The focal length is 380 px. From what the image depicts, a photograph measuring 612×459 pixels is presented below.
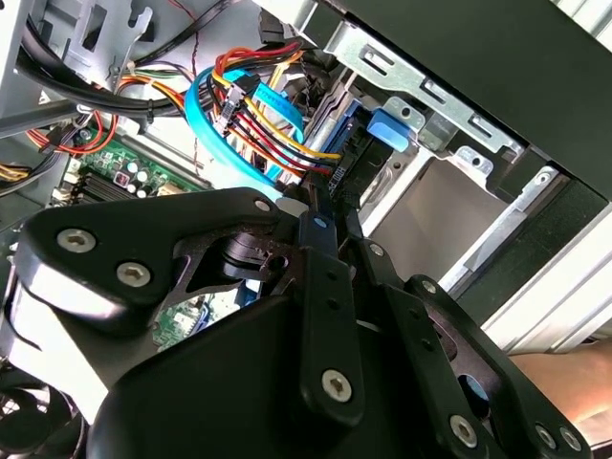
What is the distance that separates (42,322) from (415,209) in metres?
0.25

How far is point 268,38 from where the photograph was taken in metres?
0.22

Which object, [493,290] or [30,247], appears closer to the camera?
[30,247]

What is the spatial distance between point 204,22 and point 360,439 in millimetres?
288

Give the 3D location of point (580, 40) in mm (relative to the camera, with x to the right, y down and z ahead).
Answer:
(89, -61, 121)

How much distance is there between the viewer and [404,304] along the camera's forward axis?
0.315ft

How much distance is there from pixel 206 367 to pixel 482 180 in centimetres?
14.1

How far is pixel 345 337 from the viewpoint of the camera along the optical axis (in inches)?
2.98

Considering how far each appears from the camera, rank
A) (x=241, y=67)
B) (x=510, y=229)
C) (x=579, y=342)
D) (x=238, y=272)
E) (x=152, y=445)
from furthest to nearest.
1. (x=579, y=342)
2. (x=241, y=67)
3. (x=510, y=229)
4. (x=238, y=272)
5. (x=152, y=445)

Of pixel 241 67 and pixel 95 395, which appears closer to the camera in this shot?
pixel 95 395

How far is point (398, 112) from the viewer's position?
0.15m

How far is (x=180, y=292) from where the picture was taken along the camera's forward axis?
94 mm

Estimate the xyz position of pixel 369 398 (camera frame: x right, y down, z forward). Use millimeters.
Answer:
(13, 33, 73)

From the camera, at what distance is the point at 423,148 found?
155 millimetres

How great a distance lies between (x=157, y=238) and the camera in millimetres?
80

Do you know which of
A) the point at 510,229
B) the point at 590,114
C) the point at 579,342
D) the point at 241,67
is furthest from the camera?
the point at 579,342

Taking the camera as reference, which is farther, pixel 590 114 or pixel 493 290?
pixel 493 290

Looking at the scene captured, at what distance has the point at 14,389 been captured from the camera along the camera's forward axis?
32.6 centimetres

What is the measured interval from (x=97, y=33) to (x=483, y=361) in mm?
266

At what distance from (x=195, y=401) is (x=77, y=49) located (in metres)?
0.25

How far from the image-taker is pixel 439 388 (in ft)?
0.24

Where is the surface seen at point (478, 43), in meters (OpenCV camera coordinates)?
(0.057, -0.060, 0.122)

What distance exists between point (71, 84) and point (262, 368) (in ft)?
0.70
